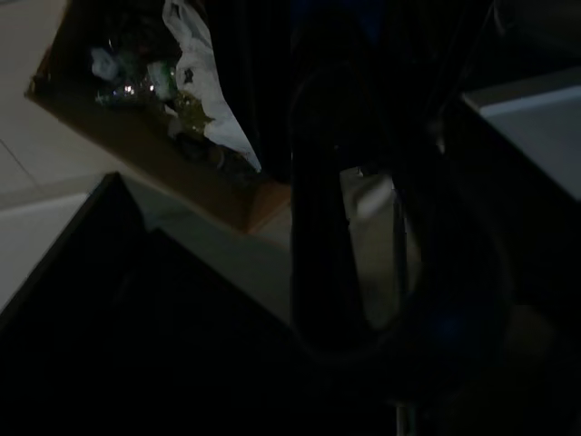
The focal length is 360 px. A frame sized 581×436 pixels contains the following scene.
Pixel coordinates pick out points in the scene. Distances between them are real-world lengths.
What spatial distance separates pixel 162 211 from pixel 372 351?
0.896 metres

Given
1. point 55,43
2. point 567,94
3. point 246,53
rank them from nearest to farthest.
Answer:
point 246,53
point 55,43
point 567,94

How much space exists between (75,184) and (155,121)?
0.891ft

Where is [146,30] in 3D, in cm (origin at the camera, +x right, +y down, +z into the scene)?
(-23.4, -31.0, 58.5)

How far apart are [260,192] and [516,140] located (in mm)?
511

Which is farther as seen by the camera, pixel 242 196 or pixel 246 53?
pixel 242 196

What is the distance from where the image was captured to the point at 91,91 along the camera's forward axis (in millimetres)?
641

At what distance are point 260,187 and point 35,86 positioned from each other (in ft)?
1.435

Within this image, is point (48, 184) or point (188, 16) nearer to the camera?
point (188, 16)

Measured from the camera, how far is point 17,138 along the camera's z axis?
78.0cm

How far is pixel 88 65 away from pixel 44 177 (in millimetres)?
355

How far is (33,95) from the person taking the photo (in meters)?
0.553

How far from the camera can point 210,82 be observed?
1.976 feet

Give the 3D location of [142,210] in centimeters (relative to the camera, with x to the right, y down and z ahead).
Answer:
(-36.9, -2.8, 89.7)

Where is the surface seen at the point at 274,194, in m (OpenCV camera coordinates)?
(-0.034, -0.057, 0.773)

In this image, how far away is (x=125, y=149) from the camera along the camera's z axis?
66.0 cm

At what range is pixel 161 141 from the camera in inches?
27.92

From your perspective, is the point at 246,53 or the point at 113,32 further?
the point at 113,32

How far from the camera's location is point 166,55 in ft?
2.004

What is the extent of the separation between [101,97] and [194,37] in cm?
20.2

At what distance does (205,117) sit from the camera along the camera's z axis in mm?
627

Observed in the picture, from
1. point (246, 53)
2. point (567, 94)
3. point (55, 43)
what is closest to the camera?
point (246, 53)

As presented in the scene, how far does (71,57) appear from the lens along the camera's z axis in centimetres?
58.2
